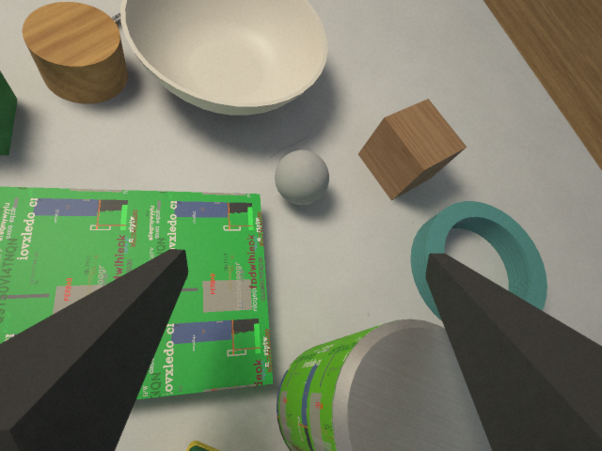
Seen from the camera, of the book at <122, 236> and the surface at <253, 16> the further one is the surface at <253, 16>.
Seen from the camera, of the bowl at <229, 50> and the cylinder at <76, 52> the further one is the bowl.
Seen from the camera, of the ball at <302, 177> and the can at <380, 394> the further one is the ball.
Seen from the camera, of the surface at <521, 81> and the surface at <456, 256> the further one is the surface at <521, 81>.
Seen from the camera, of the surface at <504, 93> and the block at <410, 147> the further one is the surface at <504, 93>.
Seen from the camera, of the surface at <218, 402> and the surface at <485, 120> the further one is the surface at <485, 120>.
